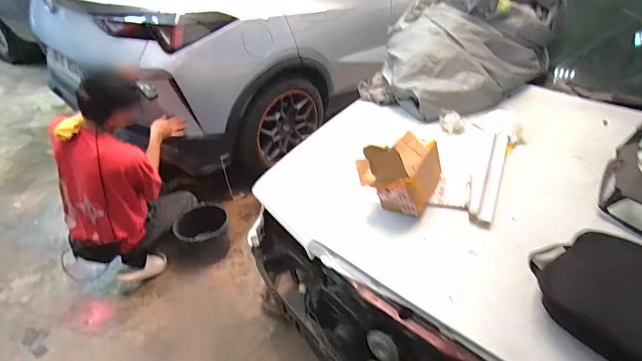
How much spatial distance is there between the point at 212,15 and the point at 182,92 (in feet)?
1.459

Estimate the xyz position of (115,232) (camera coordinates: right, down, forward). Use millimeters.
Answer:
(-884, 226, 1732)

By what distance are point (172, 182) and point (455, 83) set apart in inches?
69.37

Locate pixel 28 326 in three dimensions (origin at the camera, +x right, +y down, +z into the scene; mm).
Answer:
(-1308, 660, 1844)

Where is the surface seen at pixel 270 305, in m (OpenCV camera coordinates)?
(-0.229, 0.591, 1.800)

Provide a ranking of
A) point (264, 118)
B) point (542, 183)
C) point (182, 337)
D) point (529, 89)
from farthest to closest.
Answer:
point (264, 118) → point (182, 337) → point (529, 89) → point (542, 183)

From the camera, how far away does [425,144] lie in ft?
3.452

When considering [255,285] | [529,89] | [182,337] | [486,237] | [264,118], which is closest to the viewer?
[486,237]

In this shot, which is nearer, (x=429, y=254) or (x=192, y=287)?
(x=429, y=254)

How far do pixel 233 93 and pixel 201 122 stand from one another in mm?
236

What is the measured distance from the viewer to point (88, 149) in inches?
64.03

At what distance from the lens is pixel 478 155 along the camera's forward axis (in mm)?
1194

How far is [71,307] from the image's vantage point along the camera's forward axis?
6.278 feet

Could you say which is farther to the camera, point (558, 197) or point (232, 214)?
point (232, 214)

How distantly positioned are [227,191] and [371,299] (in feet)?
5.781

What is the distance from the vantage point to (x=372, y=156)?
101.6cm

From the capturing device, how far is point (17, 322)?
1856mm

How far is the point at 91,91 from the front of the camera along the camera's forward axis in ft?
4.869

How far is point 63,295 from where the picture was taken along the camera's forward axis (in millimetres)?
1964

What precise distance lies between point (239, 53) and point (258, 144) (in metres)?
0.596

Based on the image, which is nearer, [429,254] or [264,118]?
[429,254]

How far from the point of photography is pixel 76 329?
183.6 cm

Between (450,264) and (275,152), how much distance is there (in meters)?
1.752
